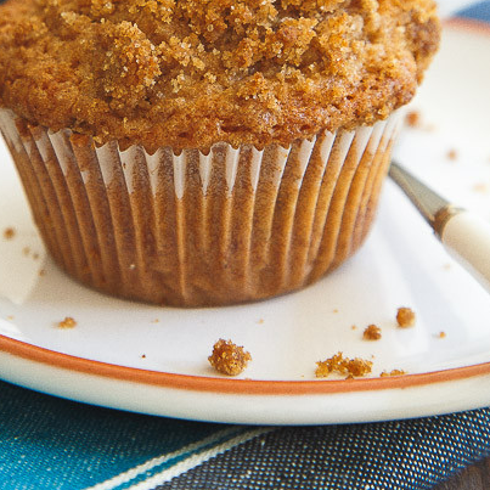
(1) depth of the white paper muffin liner
In centimeters, please. Roughly is fine. Format: JSON
Solution: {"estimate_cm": 36}
